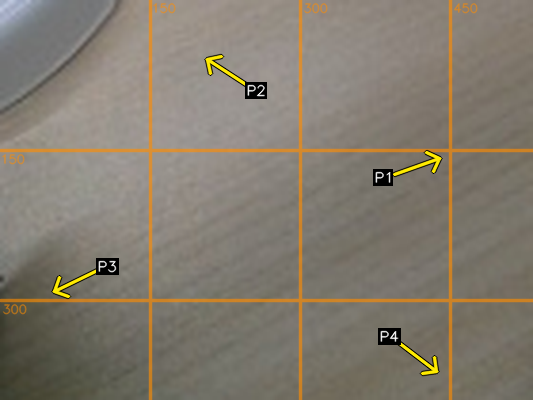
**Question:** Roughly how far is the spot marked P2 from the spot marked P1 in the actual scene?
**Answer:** 0.035 metres

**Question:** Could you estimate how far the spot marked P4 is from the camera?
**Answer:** 0.101 metres

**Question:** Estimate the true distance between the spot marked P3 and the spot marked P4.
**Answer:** 0.048 metres

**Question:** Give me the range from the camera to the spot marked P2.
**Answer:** 0.117 metres

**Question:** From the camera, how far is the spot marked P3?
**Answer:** 0.105 metres

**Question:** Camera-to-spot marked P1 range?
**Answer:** 0.110 metres

